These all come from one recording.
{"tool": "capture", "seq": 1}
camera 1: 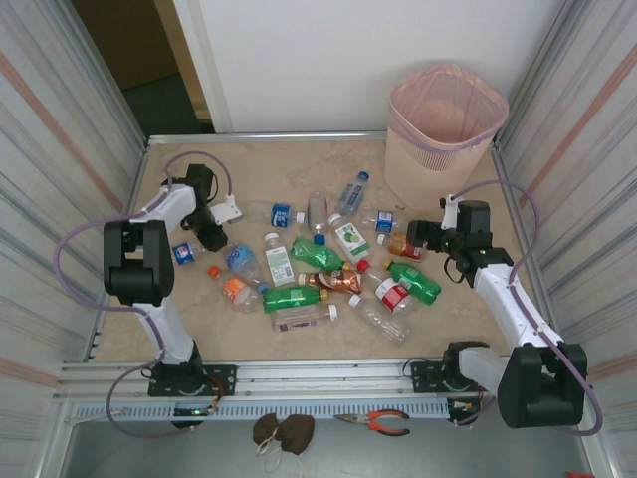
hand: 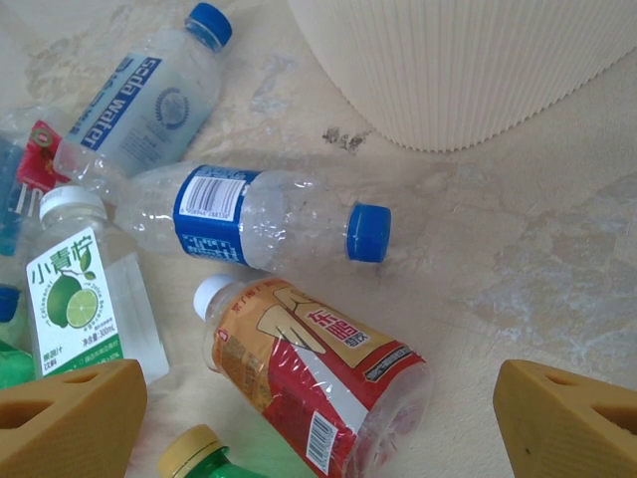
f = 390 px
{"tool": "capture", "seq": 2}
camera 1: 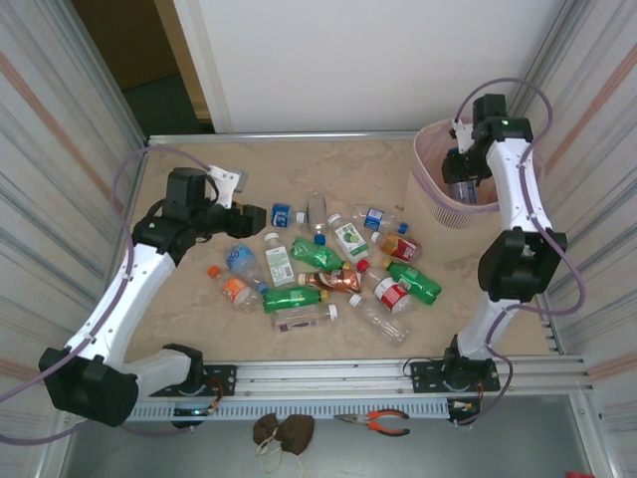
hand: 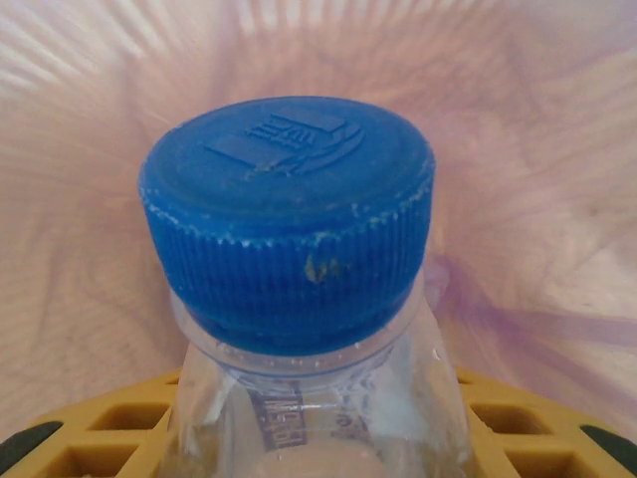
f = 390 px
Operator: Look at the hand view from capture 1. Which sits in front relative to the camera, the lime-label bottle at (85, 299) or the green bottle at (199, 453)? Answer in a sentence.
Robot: The green bottle sits closer.
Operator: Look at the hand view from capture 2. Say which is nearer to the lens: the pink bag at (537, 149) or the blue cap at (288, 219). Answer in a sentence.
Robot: The nearer one is the blue cap.
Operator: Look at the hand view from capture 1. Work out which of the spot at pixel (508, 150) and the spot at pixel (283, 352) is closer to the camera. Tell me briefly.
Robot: Closer: the spot at pixel (283, 352)
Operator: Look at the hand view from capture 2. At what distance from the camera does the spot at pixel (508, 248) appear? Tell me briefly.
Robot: Around 203 mm.
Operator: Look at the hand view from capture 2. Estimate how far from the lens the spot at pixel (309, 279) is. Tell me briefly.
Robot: About 62 mm from the camera.
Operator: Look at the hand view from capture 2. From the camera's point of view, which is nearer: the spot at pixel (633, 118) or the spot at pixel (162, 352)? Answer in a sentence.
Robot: Pretty sure it's the spot at pixel (633, 118).
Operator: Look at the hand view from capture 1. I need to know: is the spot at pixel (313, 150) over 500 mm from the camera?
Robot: no
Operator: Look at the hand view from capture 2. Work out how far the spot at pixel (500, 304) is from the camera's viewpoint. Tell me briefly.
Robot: 221 mm from the camera.
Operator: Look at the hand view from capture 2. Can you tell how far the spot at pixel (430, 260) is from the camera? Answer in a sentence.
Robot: I'd estimate 293 mm.
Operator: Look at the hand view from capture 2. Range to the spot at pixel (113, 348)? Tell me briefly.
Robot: Close to 200 mm.
